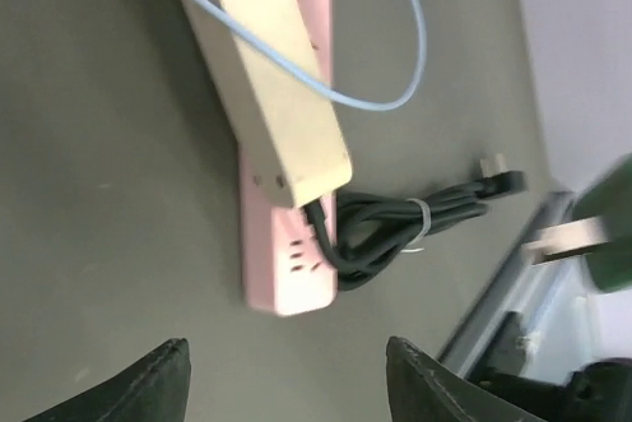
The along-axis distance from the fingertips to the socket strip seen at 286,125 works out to nine centimetres.
